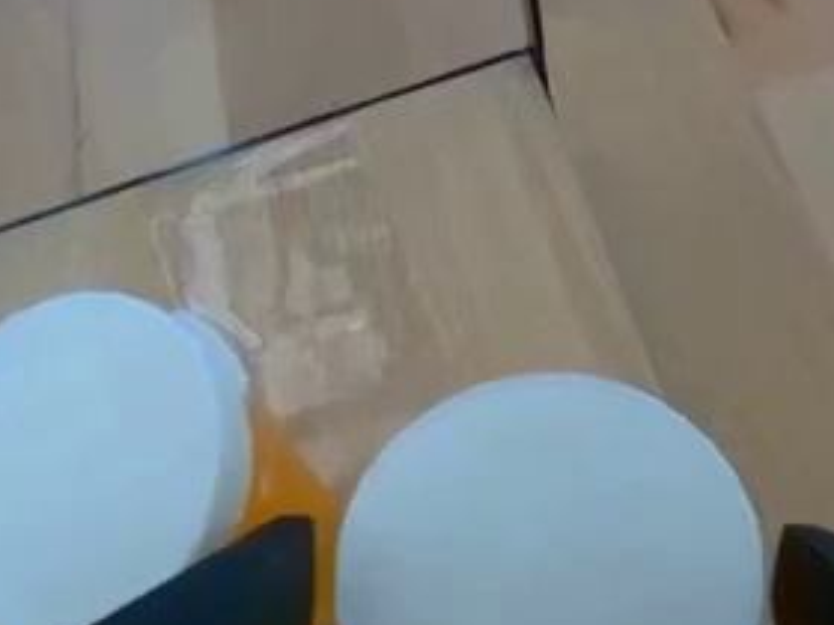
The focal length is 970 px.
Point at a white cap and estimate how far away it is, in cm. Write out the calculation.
Position in the image: (555, 584)
Edges: (338, 586), (766, 586)
Size in pixels = 766 − 338 = 428 px
True size ≈ 4.8 cm
Distance = focal length × true size / size in pixels = 970 × 4.8 / 428 = 10.9 cm
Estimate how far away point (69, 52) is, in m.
0.306
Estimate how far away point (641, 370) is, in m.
0.178
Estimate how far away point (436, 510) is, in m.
0.114
